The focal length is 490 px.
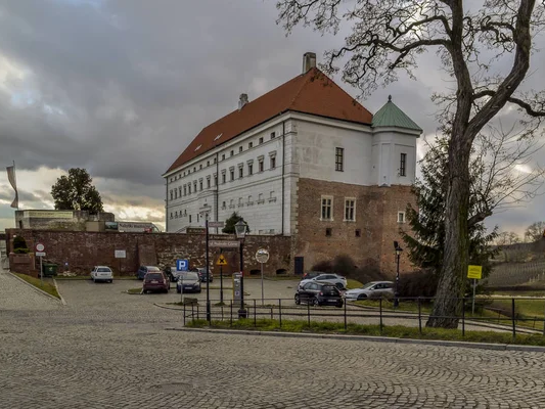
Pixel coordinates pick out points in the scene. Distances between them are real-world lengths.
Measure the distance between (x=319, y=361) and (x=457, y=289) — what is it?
7.59m

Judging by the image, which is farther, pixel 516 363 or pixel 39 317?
pixel 39 317

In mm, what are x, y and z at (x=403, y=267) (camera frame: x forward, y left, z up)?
(53799, -14391, -6911)

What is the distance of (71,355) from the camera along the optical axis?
11.5 m

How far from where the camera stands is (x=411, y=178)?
54.0 meters

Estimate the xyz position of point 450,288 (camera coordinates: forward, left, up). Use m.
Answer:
(15.80, -5.76, -2.73)

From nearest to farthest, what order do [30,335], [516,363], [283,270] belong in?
[516,363]
[30,335]
[283,270]

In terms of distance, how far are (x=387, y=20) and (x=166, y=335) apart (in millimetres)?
13164

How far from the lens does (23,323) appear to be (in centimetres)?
1823

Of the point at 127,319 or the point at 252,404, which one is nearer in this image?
the point at 252,404

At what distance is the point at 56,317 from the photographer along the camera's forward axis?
20599 mm

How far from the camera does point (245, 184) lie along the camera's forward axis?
58.4 metres

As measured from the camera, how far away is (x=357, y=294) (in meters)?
32.1

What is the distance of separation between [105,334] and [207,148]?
57.9 meters

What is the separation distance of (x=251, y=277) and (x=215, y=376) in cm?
3937

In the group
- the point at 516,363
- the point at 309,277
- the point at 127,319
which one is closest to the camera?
the point at 516,363

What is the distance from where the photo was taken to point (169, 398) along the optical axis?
737 centimetres

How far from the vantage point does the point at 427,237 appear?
31.0 m

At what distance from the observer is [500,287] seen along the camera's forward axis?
192 feet

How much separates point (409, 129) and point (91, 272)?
35.5 metres

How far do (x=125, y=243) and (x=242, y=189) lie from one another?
1744cm

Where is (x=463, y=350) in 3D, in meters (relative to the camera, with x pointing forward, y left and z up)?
(10.92, -4.28, -3.26)
